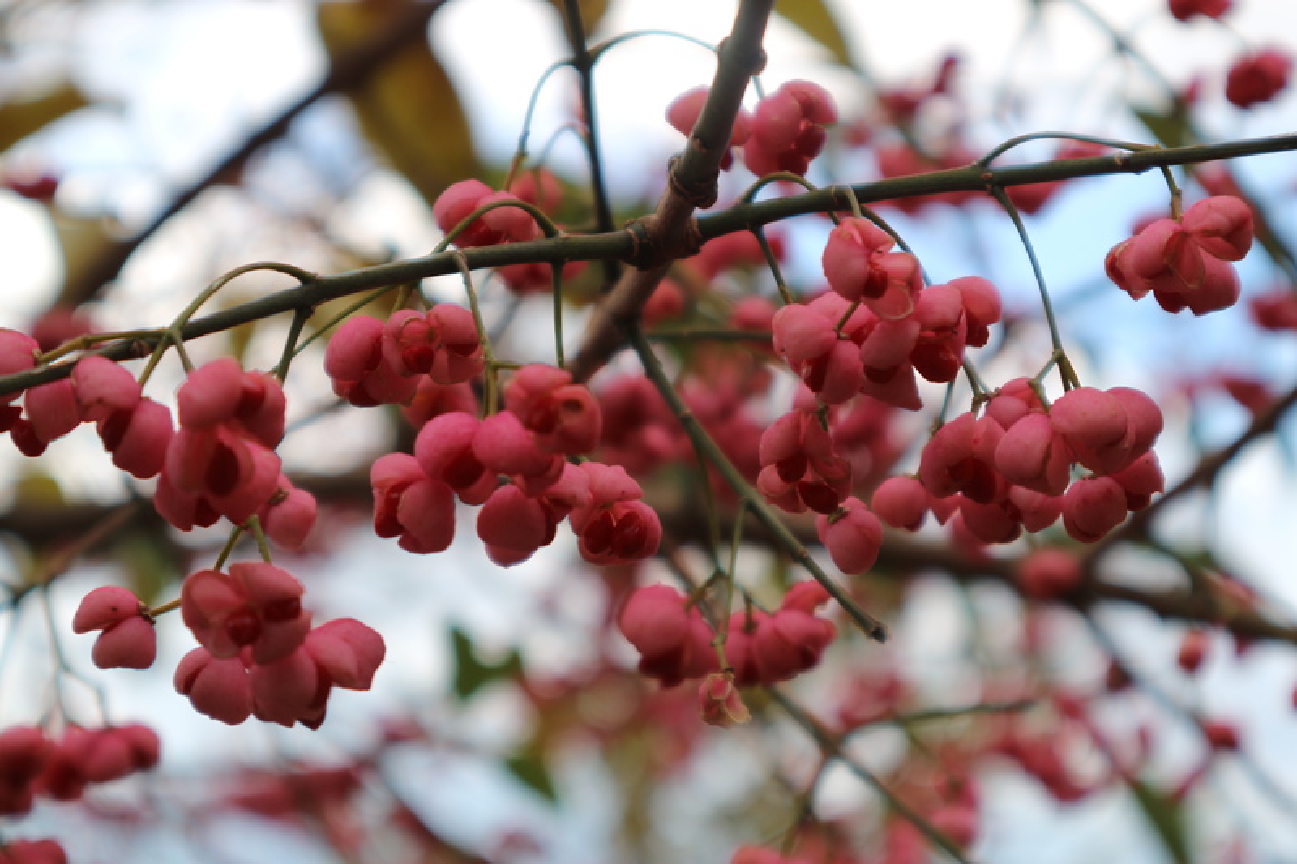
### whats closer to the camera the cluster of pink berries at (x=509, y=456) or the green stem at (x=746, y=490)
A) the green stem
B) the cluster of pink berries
B

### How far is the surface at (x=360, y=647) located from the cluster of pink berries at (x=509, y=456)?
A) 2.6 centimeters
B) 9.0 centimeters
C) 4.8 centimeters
A

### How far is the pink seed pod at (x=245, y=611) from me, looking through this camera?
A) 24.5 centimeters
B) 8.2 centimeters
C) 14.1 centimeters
C

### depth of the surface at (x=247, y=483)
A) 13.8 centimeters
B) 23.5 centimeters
A

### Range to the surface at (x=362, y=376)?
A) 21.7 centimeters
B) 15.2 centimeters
B

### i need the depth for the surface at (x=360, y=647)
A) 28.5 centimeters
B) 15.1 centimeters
B

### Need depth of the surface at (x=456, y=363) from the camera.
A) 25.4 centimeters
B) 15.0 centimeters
B

